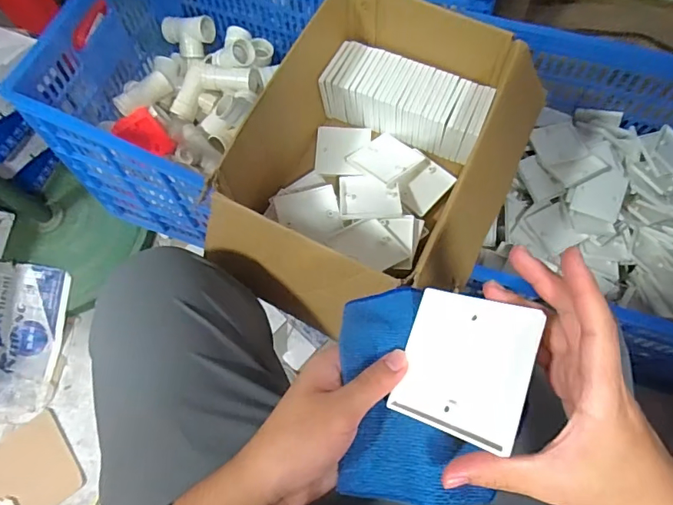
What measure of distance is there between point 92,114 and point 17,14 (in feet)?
0.894

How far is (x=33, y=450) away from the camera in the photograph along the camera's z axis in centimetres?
103.0

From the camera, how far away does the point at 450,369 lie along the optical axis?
0.988ft

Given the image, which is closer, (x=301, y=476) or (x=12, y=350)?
(x=301, y=476)

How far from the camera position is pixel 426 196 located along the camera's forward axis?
687mm

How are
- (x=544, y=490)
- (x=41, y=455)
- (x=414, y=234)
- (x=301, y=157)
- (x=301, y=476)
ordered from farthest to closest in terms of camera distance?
(x=41, y=455)
(x=301, y=157)
(x=414, y=234)
(x=301, y=476)
(x=544, y=490)

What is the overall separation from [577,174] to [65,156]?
91.8 centimetres

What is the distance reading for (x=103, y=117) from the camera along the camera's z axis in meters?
0.974

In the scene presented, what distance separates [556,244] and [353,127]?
15.89 inches

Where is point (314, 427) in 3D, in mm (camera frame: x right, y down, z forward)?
(-13, 106, 288)

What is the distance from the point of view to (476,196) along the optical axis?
21.51 inches

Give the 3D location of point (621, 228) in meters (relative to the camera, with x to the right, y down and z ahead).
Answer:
(0.516, -0.043, 0.832)

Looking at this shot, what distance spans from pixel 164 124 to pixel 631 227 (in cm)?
93.5

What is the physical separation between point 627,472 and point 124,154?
83.5 centimetres

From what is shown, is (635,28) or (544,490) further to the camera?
(635,28)

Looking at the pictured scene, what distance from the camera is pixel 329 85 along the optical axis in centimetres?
68.5

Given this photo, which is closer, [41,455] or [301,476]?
[301,476]

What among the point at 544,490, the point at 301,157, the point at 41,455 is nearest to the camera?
the point at 544,490

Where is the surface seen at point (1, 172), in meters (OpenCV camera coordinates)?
(-0.670, -0.160, 0.988)

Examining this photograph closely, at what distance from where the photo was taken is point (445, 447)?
0.288m

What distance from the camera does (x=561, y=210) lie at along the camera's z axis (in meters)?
0.824

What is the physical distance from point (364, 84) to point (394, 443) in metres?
0.514

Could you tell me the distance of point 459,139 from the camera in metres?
0.655
